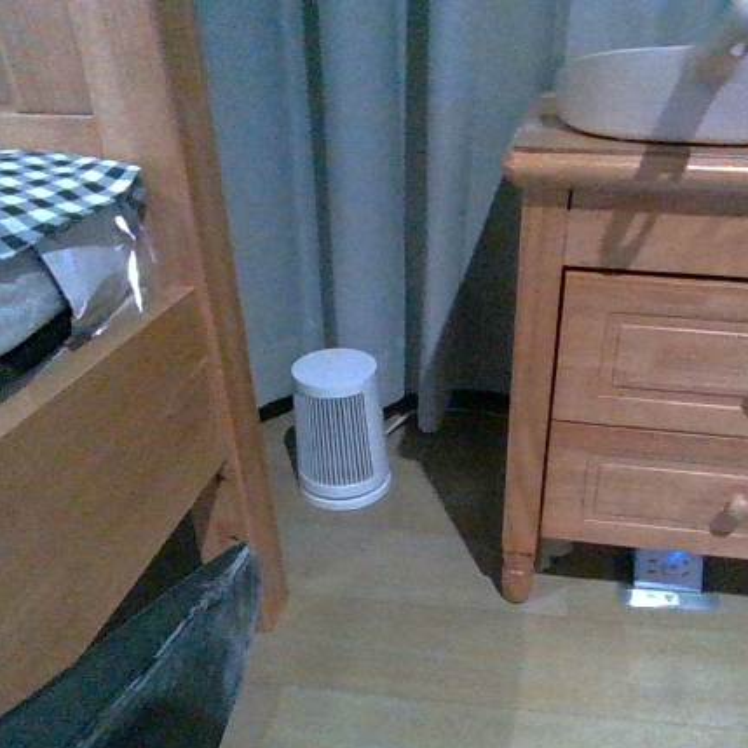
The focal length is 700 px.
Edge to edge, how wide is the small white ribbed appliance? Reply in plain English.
Around 11.7 centimetres, I'd say.
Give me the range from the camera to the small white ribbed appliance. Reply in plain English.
About 91.6 centimetres.
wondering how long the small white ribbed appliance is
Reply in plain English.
Roughly 22.1 centimetres.
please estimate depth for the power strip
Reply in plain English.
That's 78.6 centimetres.
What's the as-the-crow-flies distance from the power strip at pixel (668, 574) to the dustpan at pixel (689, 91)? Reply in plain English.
49.9 centimetres
